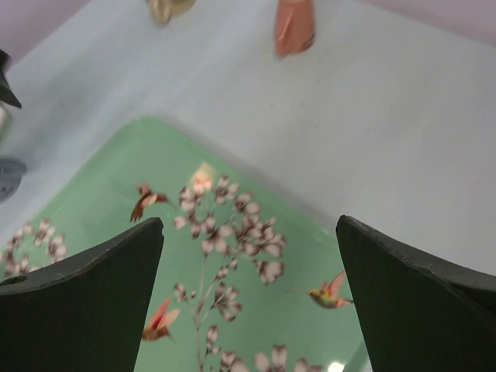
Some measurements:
Prompt: To bring the orange mug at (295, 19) within the gripper's grasp, should the gripper travel toward the camera image's right side? Return JSON.
Response: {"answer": "yes"}

Prompt: If the orange mug were moved to the opposite side of the gripper, would it then be to the left of the gripper from the camera's view? Return JSON.
Response: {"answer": "yes"}

